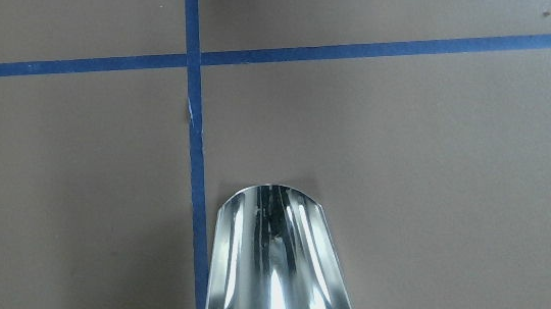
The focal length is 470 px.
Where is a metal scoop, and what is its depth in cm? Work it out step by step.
Pixel: (274, 269)
Endpoints: (210, 263), (339, 263)
Size in pixels = 339 − 210 = 129 px
Actual size ≈ 8.6 cm
Depth = focal length × actual size / size in pixels = 470 × 8.6 / 129 = 31.3 cm
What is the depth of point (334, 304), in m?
0.308
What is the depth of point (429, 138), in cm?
33.9
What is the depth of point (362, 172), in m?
0.339
